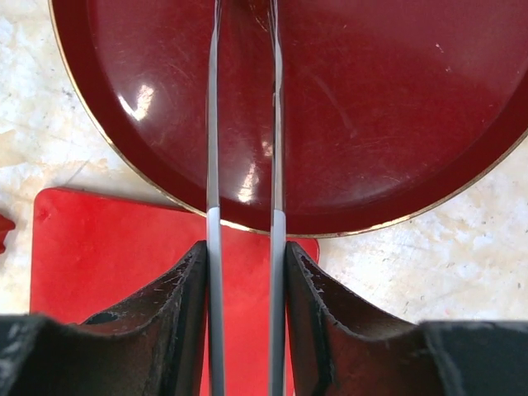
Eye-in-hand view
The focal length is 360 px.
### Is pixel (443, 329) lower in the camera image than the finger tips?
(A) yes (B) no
(A) yes

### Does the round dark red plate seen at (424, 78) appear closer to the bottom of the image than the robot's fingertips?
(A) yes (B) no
(B) no

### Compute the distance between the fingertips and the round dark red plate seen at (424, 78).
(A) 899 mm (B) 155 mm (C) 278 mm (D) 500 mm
(B) 155 mm

